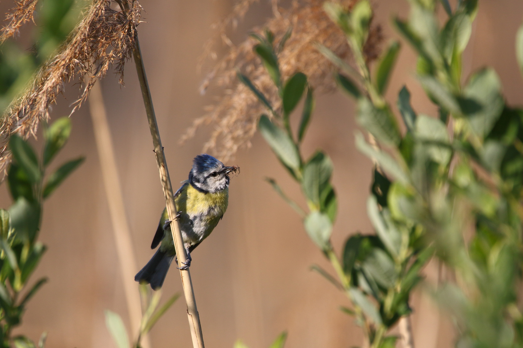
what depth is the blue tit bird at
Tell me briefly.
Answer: That's 0.429 m.
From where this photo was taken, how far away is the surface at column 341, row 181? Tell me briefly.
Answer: I'd say 0.582 m.
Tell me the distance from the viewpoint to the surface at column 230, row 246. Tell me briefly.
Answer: It's about 0.584 m away.
